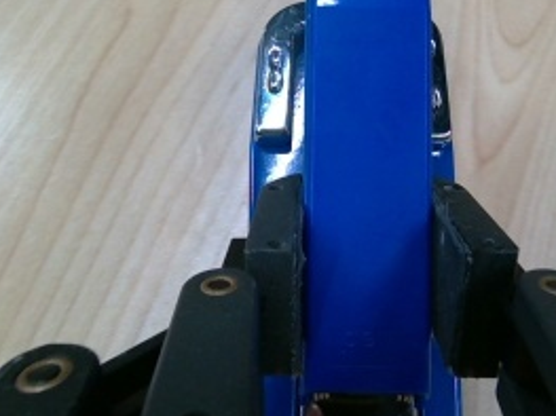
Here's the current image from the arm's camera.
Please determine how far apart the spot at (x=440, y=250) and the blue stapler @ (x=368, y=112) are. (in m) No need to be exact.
~0.03 m.
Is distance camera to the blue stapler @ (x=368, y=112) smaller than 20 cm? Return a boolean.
True
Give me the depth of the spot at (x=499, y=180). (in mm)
~130 mm.
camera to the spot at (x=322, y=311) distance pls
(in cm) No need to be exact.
~8 cm.
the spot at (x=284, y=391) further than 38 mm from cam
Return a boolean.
True
